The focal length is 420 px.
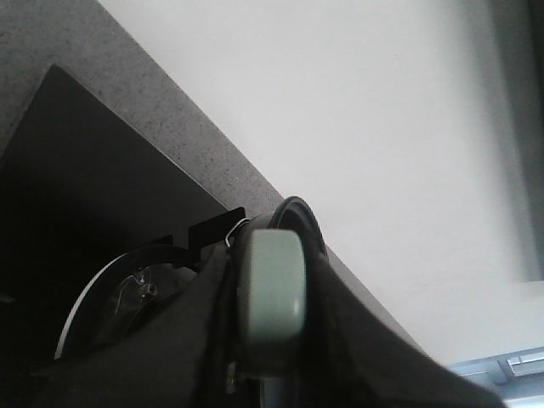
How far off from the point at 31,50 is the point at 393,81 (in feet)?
1.03

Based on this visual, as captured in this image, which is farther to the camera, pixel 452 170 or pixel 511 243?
pixel 511 243

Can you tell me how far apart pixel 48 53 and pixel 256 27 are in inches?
6.77

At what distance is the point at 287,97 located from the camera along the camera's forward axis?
432 millimetres

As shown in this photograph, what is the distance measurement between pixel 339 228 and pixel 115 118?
1.292 feet

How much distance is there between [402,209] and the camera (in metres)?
0.59

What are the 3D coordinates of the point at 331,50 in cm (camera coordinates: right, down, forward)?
(5.5, -12.6, 39.1)

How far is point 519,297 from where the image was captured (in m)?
0.81

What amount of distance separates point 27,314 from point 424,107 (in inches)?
15.55

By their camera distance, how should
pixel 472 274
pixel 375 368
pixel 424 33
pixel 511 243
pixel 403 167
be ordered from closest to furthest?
1. pixel 375 368
2. pixel 424 33
3. pixel 403 167
4. pixel 511 243
5. pixel 472 274

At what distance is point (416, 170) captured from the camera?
1.709ft

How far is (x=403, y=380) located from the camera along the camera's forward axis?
6.2 centimetres

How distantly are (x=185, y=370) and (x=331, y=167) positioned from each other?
1.525ft

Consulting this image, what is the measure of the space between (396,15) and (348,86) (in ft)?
0.26

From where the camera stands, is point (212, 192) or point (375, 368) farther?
point (212, 192)

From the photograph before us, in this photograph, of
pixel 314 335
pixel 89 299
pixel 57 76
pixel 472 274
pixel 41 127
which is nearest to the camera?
pixel 314 335

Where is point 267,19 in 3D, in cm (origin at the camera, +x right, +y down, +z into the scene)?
(-0.5, -14.6, 36.7)

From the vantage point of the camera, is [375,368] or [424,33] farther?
[424,33]

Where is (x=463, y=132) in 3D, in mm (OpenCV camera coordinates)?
(215, -60, 471)

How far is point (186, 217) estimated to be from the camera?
0.35m

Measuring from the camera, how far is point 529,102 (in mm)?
438

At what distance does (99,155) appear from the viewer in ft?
0.94

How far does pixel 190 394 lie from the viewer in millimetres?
55
